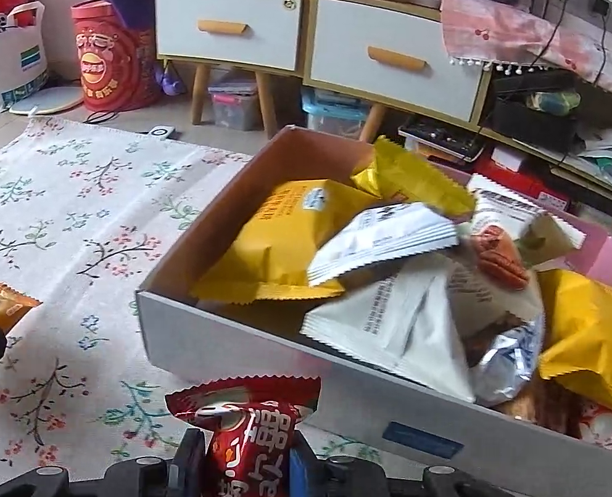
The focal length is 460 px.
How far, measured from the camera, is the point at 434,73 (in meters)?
0.902

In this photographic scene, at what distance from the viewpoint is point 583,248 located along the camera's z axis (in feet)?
0.974

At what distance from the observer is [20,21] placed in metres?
1.167

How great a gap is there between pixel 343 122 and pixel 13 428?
3.366 ft

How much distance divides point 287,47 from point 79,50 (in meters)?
0.676

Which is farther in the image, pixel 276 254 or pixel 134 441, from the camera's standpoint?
pixel 276 254

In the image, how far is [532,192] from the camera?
37.71 inches

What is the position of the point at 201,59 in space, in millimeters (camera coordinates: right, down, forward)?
(-240, -475, 1046)

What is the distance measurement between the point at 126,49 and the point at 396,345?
1.284 metres

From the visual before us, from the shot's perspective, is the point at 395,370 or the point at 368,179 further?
the point at 368,179

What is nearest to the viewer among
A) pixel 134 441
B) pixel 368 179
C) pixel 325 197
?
pixel 134 441

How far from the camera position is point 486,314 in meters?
0.197

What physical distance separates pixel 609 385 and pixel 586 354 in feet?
0.051

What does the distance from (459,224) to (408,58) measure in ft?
2.533

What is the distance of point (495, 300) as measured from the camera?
203 mm

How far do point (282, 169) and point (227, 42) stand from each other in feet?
2.732

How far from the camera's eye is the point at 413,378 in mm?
174

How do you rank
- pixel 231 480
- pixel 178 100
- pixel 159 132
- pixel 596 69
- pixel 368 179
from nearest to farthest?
pixel 231 480
pixel 368 179
pixel 596 69
pixel 159 132
pixel 178 100

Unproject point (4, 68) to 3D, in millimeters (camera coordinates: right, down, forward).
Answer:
(-978, -669, 1229)

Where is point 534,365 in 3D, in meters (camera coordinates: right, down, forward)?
(0.090, 0.041, 0.159)

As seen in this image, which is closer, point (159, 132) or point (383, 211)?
point (383, 211)

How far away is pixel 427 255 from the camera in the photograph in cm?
18.8

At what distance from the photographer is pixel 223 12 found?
957 millimetres
